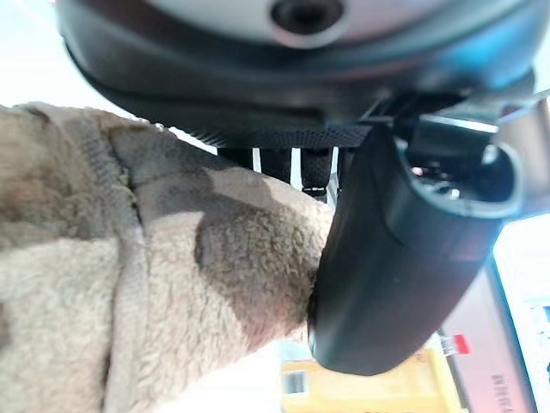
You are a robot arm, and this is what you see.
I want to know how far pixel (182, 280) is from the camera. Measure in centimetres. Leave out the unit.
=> 7.1
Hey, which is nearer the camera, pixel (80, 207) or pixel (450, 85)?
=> pixel (450, 85)
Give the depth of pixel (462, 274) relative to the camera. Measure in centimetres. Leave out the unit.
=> 5.1
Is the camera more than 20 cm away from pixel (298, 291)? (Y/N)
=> N
